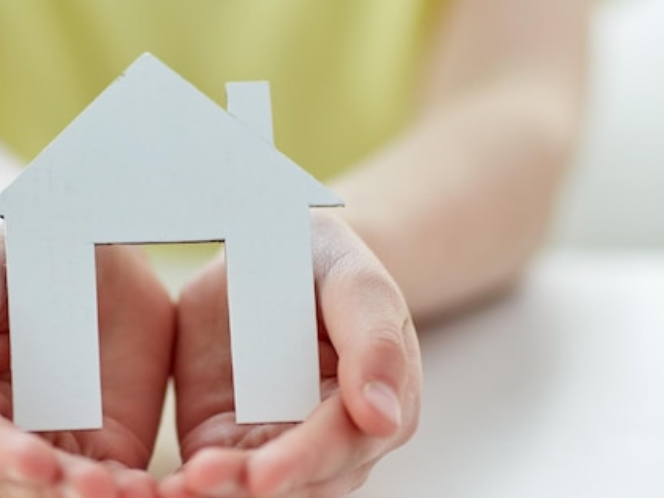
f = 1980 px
Estimate the distance from the camera to the paper house cutout. Use millimetres. Tell me briefly. -> Estimated at 585 millimeters.
Tell me how far into the scene the spot at pixel (199, 124) sits, measured from the camera. Use millimetres. Tell me briefly. -> Around 589 millimeters.
what depth is the spot at pixel (615, 400) at
Use millimetres. Tell me briefly. -> Its depth is about 727 millimeters.
Is the spot at pixel (394, 195) farther from the camera than the spot at pixel (396, 372)? (Y/N) -> Y
